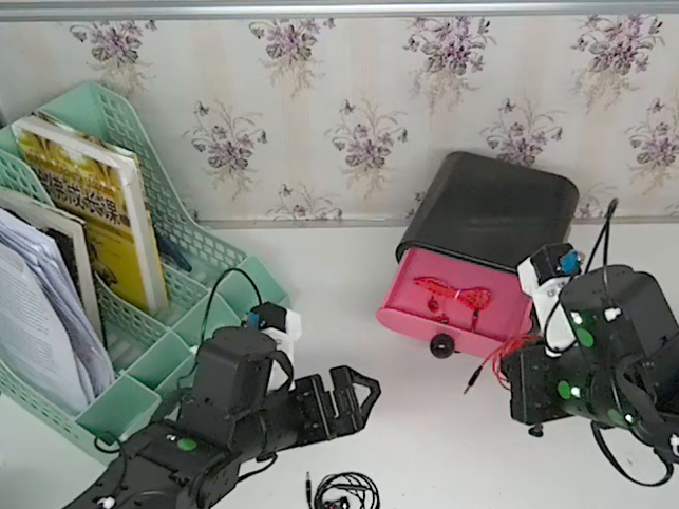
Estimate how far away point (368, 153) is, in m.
1.18
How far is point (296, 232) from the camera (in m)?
1.25
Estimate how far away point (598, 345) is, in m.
0.55
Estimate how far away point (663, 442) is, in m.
0.51
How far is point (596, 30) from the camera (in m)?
1.03
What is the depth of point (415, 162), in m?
1.19
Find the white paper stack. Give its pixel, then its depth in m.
(8, 272), 0.848 m
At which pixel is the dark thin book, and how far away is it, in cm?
(64, 230), 93.1 cm
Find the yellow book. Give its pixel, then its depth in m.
(99, 183), 0.933 m
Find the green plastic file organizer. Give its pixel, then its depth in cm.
(208, 300), 102.7 cm
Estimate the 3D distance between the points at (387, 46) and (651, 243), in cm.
52.2
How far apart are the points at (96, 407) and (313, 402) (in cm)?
33.0
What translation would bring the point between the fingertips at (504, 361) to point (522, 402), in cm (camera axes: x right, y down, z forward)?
-0.3, 2.5, -10.9
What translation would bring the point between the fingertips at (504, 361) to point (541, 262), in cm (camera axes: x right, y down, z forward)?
1.5, -9.2, -10.0
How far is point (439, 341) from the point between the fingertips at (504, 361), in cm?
17.3
